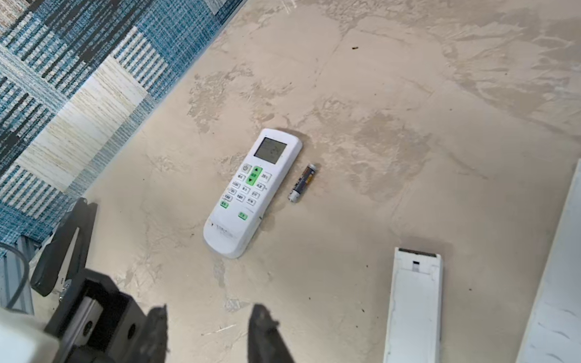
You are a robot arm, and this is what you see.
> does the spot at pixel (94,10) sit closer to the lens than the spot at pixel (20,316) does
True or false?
False
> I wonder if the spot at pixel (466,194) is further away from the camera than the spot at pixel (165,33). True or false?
False
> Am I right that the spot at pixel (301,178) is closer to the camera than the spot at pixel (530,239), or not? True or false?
False
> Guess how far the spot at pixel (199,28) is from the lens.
The spot at pixel (199,28) sits about 660 millimetres away.
